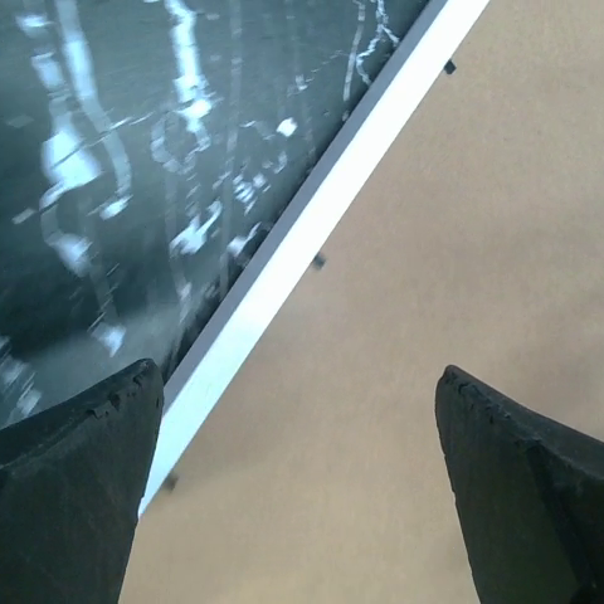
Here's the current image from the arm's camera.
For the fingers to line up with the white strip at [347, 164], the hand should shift 1.9 cm right.
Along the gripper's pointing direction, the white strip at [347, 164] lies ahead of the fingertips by 10.2 cm.
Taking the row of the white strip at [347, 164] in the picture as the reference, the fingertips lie below it.
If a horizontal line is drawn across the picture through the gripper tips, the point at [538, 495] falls below it.
